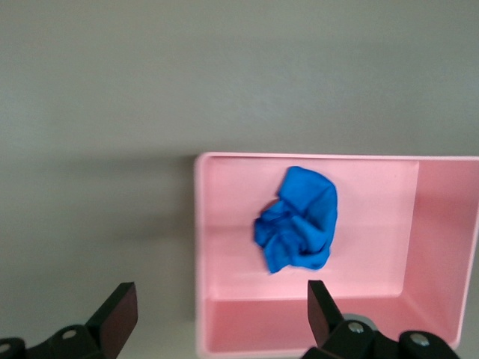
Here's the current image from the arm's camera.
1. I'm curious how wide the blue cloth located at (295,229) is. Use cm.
about 10.5 cm
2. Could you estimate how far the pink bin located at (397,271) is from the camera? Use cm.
about 43.7 cm
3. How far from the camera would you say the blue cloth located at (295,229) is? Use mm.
about 368 mm
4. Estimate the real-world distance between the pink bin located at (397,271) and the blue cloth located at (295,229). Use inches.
about 7.8 in
